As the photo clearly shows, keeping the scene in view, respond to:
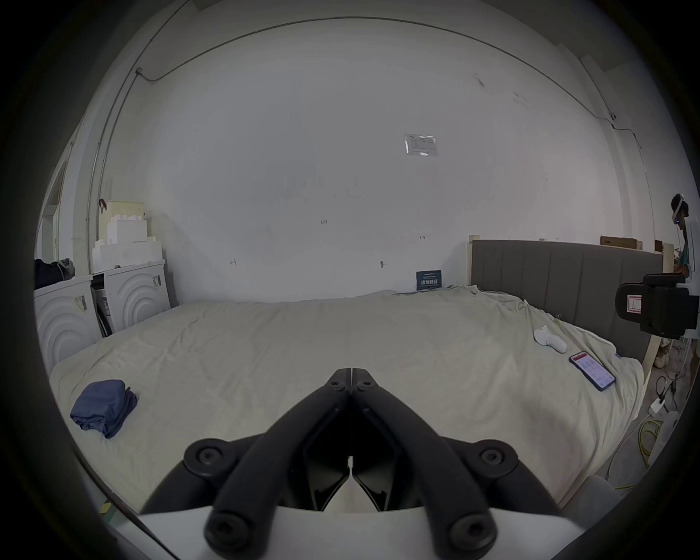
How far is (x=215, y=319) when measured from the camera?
866mm

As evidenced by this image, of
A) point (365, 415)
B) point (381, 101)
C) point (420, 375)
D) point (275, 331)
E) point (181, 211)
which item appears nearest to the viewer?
point (365, 415)

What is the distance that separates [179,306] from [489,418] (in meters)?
1.613

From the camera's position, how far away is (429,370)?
44.5 cm

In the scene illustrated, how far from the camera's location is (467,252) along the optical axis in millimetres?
1238

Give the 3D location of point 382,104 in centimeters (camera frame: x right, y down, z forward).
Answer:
(22.0, -120.6, 106.7)

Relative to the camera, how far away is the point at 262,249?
122.9 cm

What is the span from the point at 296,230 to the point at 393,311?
0.763m

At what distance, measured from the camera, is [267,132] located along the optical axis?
1.091 metres

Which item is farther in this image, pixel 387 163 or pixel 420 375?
pixel 387 163

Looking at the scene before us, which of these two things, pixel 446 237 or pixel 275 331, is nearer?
pixel 275 331

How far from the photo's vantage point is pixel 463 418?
0.950ft

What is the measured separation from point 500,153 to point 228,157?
201.1 cm

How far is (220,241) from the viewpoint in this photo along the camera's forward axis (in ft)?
3.982

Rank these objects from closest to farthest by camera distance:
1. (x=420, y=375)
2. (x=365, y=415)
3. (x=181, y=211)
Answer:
(x=365, y=415) < (x=420, y=375) < (x=181, y=211)

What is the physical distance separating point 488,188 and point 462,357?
1302 millimetres

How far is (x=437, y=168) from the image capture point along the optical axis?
1.153 meters

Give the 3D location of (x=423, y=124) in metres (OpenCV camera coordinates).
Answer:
(0.497, -1.068, 1.093)

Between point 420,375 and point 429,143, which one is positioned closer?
point 420,375

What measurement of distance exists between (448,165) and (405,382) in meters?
1.347

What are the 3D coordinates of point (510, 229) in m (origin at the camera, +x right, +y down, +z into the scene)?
(1.194, -0.385, 1.215)

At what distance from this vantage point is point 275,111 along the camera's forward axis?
1.061 metres

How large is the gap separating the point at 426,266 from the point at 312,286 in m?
0.735
